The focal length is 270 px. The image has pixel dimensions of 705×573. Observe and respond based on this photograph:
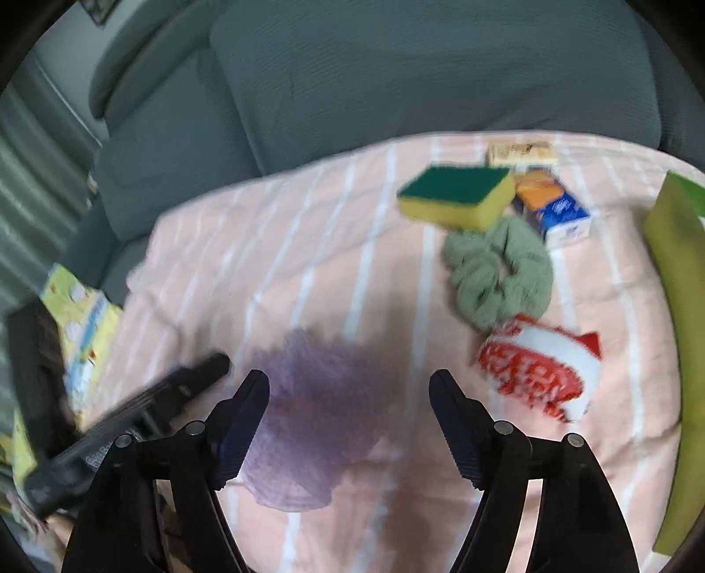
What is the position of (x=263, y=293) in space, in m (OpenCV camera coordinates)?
(-0.082, -0.007, 0.248)

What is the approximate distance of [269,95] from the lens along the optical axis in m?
0.29

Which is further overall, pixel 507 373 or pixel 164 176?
pixel 164 176

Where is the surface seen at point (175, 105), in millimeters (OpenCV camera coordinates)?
(-322, -361, 324)

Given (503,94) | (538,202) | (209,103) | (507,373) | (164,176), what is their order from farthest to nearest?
1. (164,176)
2. (209,103)
3. (503,94)
4. (538,202)
5. (507,373)

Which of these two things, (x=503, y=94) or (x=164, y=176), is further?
(x=164, y=176)

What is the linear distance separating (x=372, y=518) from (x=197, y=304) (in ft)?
0.93

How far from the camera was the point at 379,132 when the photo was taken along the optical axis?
1.024 feet

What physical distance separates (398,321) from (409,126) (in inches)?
10.56

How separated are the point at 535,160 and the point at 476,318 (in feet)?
0.57

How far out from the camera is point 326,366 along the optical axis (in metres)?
0.18

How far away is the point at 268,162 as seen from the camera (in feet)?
1.25

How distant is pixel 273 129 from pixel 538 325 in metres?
0.41

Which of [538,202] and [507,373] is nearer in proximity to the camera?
[507,373]

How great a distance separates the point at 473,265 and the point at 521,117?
24.6cm

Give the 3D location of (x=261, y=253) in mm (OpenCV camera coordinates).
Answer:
(-98, -53, 285)

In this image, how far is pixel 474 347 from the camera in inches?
6.07

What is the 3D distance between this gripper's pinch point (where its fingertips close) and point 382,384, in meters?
0.04

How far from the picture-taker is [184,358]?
0.816 feet

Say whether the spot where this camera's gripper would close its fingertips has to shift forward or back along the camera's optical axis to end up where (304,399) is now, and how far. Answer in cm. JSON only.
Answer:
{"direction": "forward", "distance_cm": 3.6}

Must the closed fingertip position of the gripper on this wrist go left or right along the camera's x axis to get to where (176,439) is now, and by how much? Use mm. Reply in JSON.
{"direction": "left", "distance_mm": 56}

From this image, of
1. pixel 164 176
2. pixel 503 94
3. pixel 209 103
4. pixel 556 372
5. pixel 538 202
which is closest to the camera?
pixel 556 372

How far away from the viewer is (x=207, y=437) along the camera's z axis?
0.222ft

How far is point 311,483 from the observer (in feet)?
0.45

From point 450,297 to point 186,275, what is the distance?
1.104 ft

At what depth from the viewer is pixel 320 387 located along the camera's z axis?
16.8 centimetres

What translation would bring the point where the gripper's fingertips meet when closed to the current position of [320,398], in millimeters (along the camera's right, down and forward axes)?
(-20, 24, 34)
